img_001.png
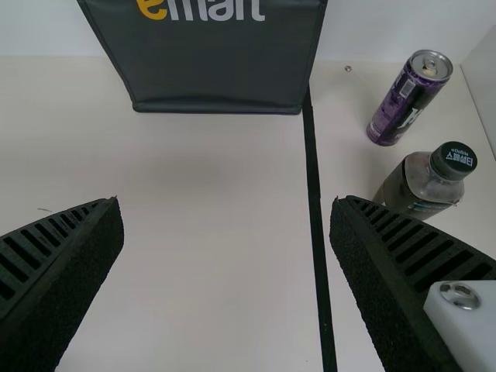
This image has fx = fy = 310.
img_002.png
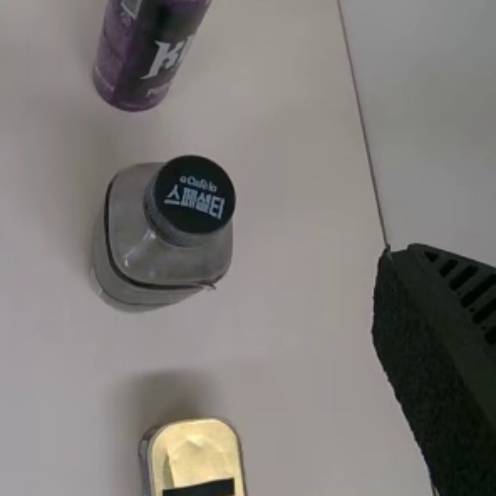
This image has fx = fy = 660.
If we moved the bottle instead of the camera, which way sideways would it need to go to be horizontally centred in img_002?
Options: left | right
right
